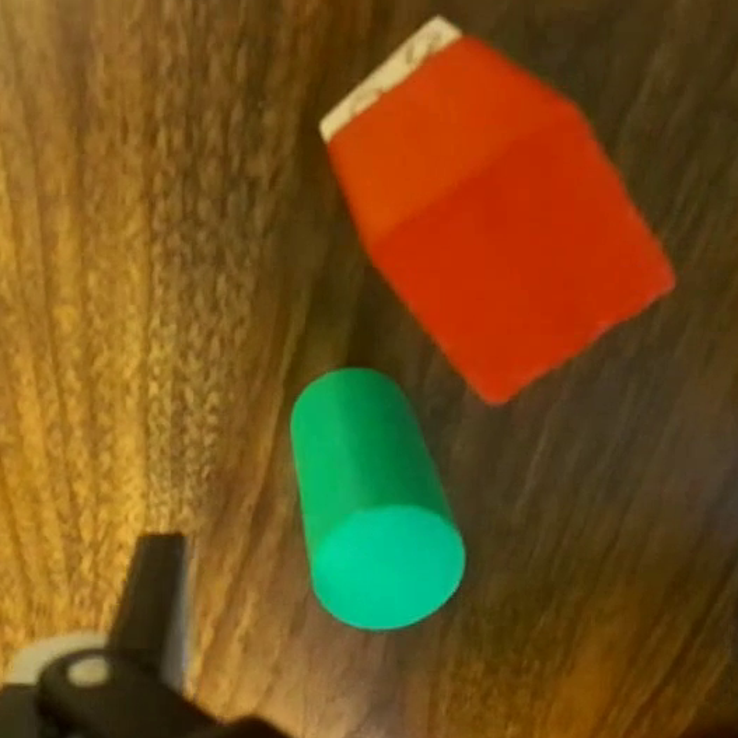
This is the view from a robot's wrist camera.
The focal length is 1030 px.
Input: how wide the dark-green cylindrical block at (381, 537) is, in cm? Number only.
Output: 2.7
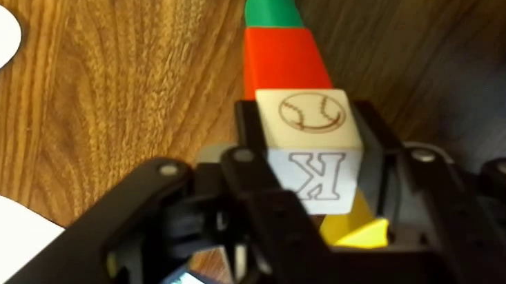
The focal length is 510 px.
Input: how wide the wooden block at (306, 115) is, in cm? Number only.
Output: 2.8
